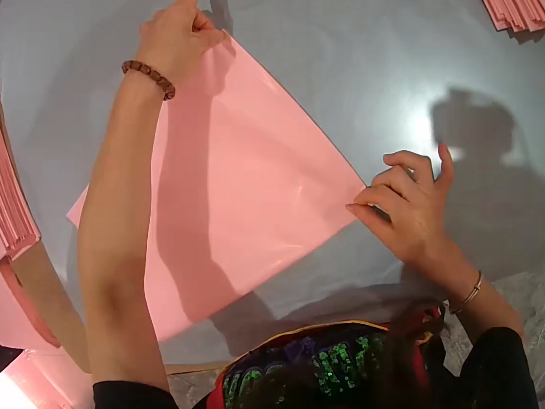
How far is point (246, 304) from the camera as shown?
37.6cm

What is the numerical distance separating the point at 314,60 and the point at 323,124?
0.221 feet

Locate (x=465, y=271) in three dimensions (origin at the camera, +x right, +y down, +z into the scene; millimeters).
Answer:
(208, 75, 268)

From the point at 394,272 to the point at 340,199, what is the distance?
0.377 ft

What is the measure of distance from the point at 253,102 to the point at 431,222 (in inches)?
8.52

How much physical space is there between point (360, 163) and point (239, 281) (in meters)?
0.196

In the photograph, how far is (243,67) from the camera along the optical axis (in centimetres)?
28.2

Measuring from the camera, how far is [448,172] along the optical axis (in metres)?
0.274

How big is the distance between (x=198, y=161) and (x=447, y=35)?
309 millimetres

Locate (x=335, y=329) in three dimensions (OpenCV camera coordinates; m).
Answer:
(0.063, 0.122, 0.270)

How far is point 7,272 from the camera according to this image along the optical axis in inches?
19.39

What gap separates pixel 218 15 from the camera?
0.273 metres

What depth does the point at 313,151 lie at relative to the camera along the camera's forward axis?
302 millimetres

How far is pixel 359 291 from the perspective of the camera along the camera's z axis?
345 millimetres

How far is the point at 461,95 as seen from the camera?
252 millimetres

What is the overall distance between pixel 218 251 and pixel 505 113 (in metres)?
0.378

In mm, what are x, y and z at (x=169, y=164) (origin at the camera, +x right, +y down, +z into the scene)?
(-121, -46, 331)

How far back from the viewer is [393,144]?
0.283 meters
